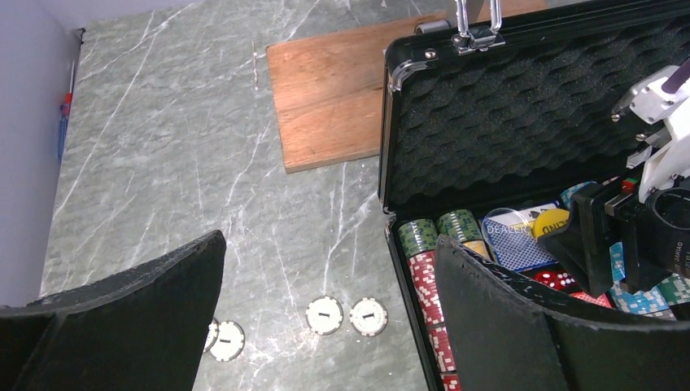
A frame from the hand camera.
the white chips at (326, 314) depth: 0.378 m
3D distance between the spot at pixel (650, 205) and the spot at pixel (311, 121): 0.363 m
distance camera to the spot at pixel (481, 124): 0.291 m
